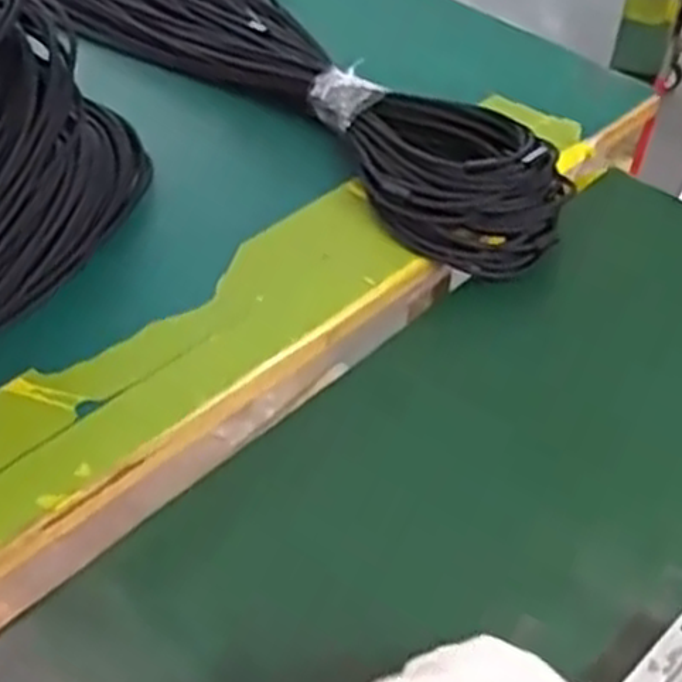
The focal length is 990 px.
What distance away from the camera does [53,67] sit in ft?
1.755

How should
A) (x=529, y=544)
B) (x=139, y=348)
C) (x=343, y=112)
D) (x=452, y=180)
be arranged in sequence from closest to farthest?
(x=139, y=348) → (x=452, y=180) → (x=343, y=112) → (x=529, y=544)

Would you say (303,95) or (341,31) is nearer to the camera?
(303,95)

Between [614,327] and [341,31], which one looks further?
[341,31]

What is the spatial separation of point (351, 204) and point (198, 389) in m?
0.167

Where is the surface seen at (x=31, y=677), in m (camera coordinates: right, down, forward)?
(-0.130, 0.141, 0.422)

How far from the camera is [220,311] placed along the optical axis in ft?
1.810

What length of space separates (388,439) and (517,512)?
0.358 feet

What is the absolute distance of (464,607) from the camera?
2.293 ft

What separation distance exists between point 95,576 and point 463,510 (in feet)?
1.005

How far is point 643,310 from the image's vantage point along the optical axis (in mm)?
693

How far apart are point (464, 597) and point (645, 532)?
13.2 centimetres

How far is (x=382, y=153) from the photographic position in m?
0.617

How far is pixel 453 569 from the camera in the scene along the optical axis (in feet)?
2.275

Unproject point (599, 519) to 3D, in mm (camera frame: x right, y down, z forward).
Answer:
(179, 124, 700)

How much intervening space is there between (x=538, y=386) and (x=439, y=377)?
2.82 inches

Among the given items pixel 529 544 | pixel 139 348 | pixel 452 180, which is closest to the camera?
pixel 139 348

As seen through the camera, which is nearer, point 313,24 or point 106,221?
point 106,221

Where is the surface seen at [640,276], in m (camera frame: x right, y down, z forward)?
(0.207, -0.045, 0.690)

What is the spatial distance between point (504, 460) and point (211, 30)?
1.250 ft

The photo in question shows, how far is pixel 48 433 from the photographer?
0.489 m

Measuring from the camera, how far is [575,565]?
2.317ft

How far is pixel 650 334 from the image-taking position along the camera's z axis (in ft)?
2.277
